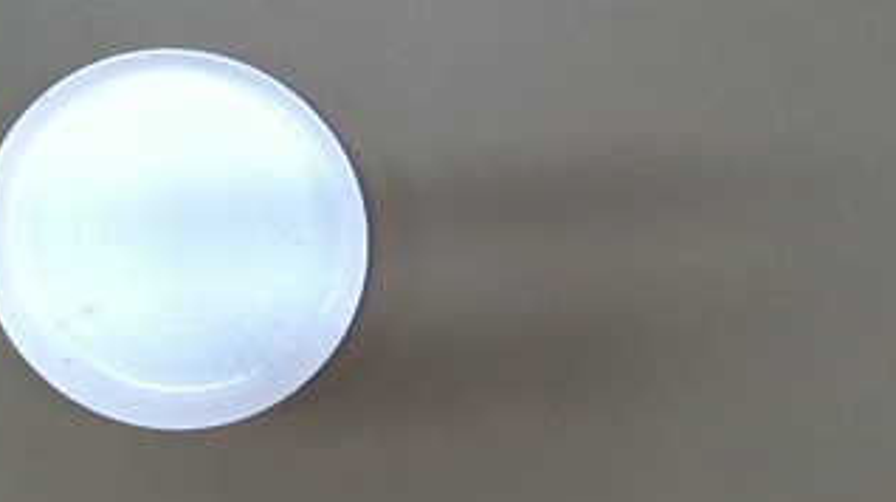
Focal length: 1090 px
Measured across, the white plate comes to 185 mm.
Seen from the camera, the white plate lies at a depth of 532 mm.
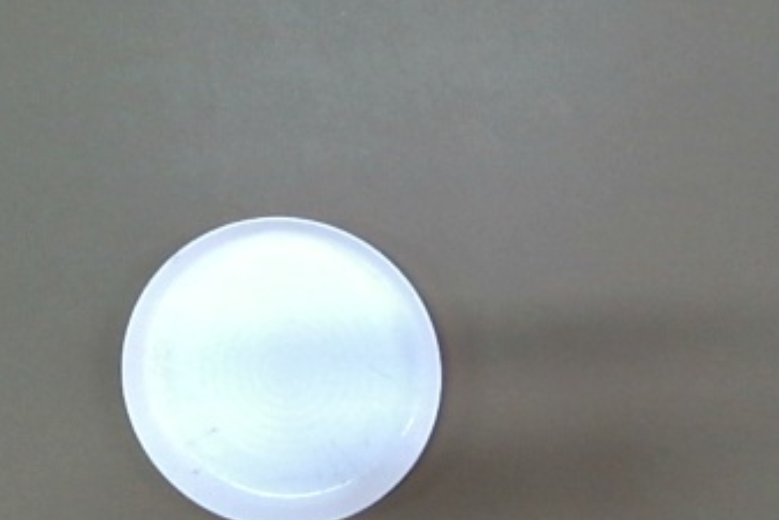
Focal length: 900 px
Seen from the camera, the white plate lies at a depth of 531 mm.
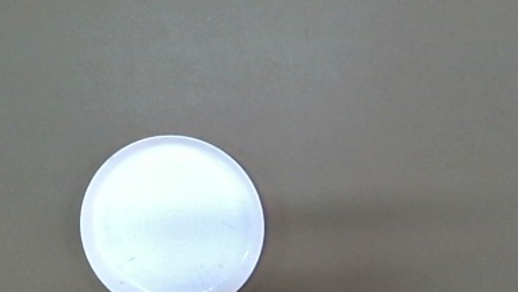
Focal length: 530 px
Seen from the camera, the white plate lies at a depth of 541 mm.
